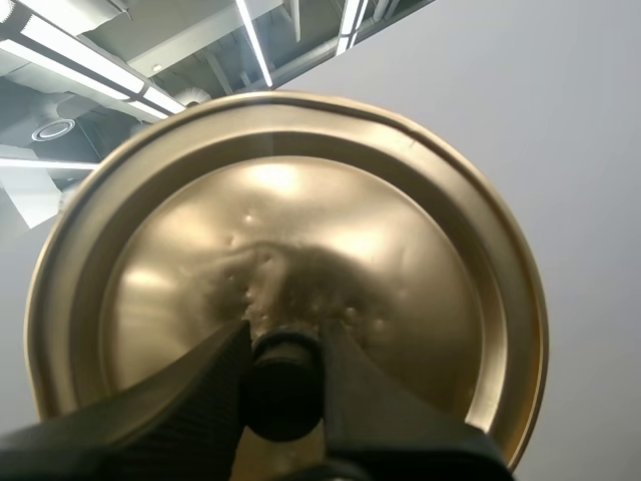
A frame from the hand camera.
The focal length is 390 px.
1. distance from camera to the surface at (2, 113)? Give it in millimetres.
2310 millimetres
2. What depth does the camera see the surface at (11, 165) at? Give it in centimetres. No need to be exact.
230 centimetres
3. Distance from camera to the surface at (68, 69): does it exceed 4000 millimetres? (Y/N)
N
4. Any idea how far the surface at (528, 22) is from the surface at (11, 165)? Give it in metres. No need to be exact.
2.86 metres
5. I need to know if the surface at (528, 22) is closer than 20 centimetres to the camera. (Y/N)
N
